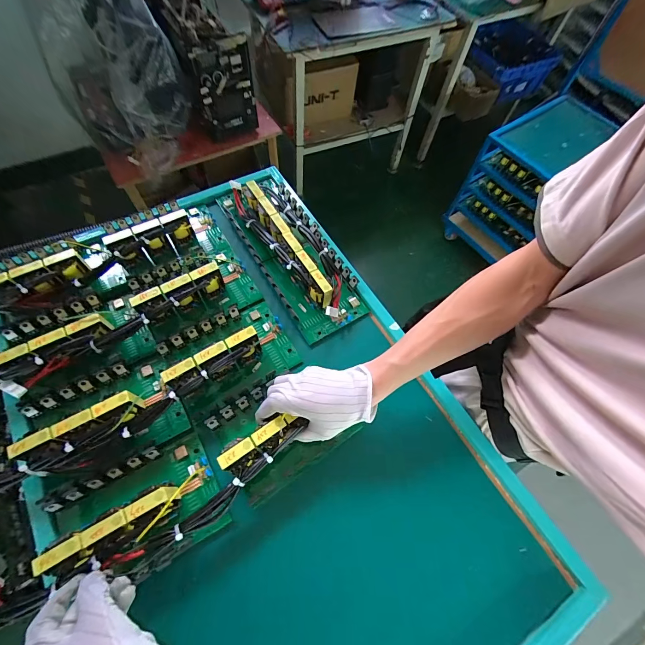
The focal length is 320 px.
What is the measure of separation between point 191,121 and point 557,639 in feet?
4.955

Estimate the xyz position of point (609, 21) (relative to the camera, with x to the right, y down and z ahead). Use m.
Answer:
(1.182, -1.238, 1.321)

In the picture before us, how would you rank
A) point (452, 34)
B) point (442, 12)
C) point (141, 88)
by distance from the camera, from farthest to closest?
point (452, 34) → point (442, 12) → point (141, 88)

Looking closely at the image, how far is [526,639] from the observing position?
372mm

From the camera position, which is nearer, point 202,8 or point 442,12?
point 202,8

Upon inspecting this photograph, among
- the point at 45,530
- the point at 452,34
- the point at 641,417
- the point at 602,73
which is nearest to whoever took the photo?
the point at 641,417

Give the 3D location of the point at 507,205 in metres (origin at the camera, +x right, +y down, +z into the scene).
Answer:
(0.896, -0.565, 1.555)

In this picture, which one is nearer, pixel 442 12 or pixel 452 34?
pixel 442 12

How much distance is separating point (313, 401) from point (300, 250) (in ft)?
0.849

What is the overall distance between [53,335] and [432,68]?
207.8 cm

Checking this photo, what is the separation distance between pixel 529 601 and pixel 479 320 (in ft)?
1.144

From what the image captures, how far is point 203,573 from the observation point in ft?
1.229

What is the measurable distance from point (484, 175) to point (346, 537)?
167.9cm

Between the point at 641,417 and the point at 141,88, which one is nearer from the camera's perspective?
the point at 641,417

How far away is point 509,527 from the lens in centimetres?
43.3

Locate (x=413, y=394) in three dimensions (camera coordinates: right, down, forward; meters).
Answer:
(0.142, 0.112, 0.503)

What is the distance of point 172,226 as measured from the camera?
1.793 feet

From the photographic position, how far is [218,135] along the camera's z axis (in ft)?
3.963

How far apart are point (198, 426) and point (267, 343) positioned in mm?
154

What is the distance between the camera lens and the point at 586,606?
1.249 feet

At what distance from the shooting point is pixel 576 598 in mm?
386

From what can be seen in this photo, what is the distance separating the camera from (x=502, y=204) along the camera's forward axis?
1569 millimetres

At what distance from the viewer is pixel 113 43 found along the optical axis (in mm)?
1106
